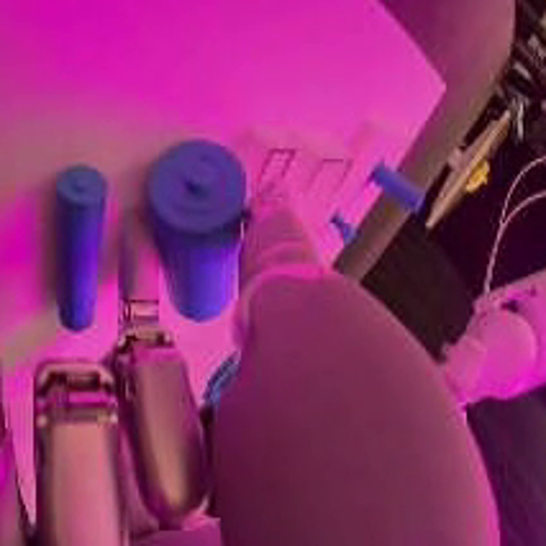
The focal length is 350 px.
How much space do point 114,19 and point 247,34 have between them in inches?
1.96

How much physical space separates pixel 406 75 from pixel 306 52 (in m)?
0.13

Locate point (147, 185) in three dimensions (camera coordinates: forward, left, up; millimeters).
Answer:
(117, 44, 26)

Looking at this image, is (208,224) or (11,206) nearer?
(11,206)

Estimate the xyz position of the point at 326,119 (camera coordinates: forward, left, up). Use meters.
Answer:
(0.186, -0.031, 0.068)

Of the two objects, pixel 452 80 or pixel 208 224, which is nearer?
pixel 208 224

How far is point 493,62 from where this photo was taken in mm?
462

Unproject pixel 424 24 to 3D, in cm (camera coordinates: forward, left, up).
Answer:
(20.4, -10.4, 13.3)

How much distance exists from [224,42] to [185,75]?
0.02m

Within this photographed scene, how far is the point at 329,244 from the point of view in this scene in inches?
13.34

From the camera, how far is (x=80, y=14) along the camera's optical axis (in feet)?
0.21

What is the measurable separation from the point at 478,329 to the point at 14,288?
0.47m

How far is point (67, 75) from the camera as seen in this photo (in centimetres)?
7.1

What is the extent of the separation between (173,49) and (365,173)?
221 millimetres

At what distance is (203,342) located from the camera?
26.7 centimetres

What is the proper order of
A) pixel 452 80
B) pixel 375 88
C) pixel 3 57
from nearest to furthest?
pixel 3 57, pixel 375 88, pixel 452 80

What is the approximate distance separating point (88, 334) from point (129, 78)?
99 millimetres

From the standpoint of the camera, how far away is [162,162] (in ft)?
0.37

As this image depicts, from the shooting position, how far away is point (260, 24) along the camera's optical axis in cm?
11.1

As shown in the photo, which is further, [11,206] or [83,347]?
[83,347]

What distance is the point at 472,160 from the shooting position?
4.886 ft

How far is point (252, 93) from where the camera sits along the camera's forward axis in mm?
130

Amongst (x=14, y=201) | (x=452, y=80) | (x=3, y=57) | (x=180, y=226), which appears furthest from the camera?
(x=452, y=80)
